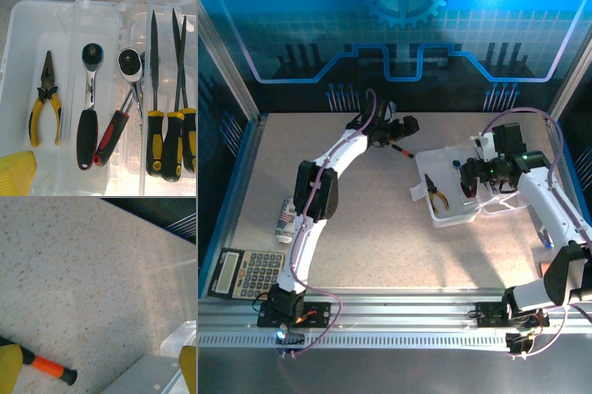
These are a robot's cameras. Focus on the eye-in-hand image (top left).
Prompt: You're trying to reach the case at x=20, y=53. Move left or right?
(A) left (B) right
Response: A

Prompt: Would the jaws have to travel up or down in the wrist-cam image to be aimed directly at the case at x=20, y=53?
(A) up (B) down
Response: A

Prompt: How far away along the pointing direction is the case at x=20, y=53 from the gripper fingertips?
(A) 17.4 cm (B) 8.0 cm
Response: A

